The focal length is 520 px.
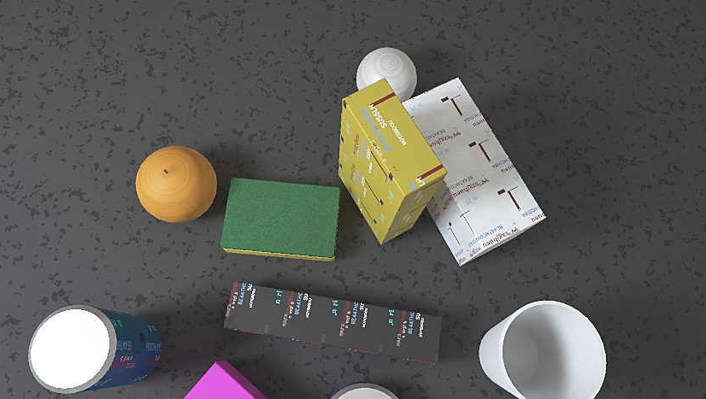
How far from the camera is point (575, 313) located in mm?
442

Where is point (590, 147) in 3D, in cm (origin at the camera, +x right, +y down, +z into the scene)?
(27.3, -6.0, 60.3)

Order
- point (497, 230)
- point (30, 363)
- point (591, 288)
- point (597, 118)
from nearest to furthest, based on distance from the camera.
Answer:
point (30, 363), point (497, 230), point (591, 288), point (597, 118)

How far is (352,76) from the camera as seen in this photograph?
2.017 ft

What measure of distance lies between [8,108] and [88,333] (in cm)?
32.7

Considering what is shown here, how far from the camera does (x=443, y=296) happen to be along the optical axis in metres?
0.546

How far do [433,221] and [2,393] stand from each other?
458 mm

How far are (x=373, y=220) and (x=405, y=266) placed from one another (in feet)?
0.210

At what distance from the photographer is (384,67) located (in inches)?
21.47

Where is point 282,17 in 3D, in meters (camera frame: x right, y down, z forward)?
(-0.085, -0.220, 0.633)

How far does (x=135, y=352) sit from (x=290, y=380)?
5.89 inches

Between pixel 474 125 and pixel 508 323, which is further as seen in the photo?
pixel 474 125

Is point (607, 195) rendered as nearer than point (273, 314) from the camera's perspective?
No

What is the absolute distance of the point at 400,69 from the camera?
0.548m

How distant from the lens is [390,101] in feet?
1.340

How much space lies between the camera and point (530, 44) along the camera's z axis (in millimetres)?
638

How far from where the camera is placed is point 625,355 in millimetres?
538
